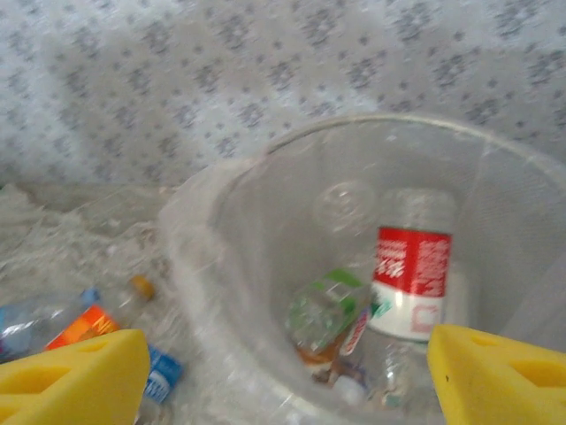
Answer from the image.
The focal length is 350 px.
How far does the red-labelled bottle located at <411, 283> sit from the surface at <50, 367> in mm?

261 millimetres

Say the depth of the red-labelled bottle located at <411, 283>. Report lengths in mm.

281 millimetres

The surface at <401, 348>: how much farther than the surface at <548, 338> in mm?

78 millimetres

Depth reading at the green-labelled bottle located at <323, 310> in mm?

347 millimetres

